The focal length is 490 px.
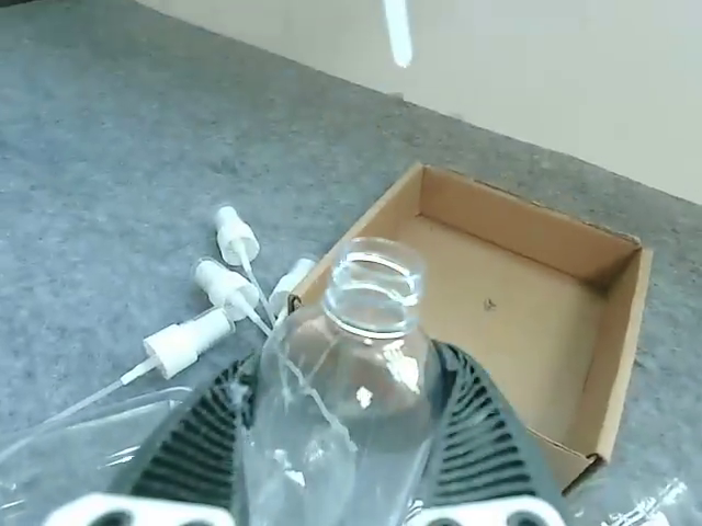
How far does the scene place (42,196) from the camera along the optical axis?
338mm

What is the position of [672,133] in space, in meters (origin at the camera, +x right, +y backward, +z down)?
(0.245, -0.392, -0.103)

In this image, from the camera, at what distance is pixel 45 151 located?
0.38m

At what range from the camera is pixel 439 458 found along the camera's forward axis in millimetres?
89

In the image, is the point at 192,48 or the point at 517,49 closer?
the point at 517,49

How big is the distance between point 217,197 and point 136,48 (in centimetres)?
28.0

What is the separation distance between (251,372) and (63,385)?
180 millimetres

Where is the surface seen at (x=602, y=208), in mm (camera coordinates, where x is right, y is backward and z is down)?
(188, -390, -43)

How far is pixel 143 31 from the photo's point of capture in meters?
0.56

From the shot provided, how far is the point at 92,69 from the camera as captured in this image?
0.48 metres

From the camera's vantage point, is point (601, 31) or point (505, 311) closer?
point (505, 311)

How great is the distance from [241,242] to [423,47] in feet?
0.92

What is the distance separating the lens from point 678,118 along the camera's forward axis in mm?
384

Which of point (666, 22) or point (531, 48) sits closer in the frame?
point (666, 22)

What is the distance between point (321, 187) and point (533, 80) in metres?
0.21

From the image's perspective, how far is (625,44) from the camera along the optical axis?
37.6cm

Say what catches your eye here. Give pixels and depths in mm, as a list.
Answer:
- dip tube (397, 31): 464 mm
- empty box (516, 297): 308 mm

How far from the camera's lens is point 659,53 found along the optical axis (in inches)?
14.44
